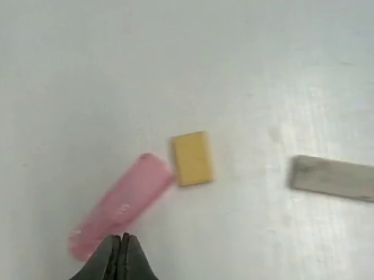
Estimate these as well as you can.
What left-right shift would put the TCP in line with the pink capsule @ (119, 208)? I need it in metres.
It's 0.008 meters to the left.
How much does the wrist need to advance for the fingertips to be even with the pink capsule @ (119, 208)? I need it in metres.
0.095 meters more.
